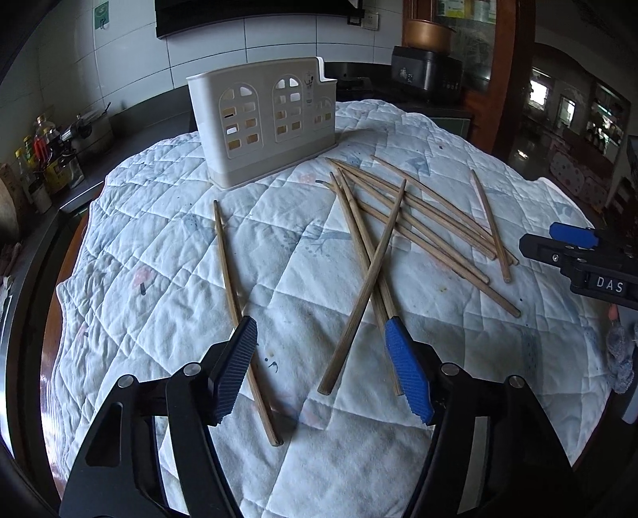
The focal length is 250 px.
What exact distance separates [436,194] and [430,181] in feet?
0.12

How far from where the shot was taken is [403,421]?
0.11 metres

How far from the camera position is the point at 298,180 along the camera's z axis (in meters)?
0.28

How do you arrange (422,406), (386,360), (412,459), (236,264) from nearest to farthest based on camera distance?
(422,406) → (412,459) → (386,360) → (236,264)

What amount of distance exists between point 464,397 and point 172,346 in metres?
0.18

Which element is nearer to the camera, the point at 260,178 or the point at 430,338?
the point at 430,338

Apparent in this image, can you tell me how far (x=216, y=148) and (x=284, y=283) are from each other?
174 mm

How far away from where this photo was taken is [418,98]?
82.1 centimetres

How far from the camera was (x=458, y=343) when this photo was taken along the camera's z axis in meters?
0.14

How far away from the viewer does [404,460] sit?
0.10 m

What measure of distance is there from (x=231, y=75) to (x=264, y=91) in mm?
46

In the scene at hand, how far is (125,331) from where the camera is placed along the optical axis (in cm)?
14.9

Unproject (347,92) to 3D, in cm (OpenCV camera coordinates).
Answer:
(9.8, -62.7, 77.8)

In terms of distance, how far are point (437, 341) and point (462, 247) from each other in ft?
0.35

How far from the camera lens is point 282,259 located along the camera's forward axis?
0.654 ft

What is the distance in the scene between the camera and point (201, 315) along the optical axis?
0.536 feet

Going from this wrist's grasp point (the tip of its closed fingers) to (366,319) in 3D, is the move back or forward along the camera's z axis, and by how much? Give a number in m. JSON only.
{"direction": "forward", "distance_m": 0.032}

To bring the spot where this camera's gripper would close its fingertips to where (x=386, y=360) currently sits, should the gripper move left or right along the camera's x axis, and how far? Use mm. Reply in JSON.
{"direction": "right", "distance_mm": 41}

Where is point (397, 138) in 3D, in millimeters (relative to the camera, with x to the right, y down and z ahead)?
(135, -214, 391)

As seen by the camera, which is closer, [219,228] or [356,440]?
[356,440]

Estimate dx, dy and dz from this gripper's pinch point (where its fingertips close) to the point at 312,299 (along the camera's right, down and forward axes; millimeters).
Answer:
(-7, -5, 43)

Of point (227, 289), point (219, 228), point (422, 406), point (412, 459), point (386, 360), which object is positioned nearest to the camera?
point (422, 406)

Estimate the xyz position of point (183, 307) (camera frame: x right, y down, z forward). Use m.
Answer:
(-0.108, 0.039, 0.168)

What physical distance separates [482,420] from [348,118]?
21.21 inches

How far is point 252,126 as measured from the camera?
0.793 ft

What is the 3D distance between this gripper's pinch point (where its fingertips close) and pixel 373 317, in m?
0.05
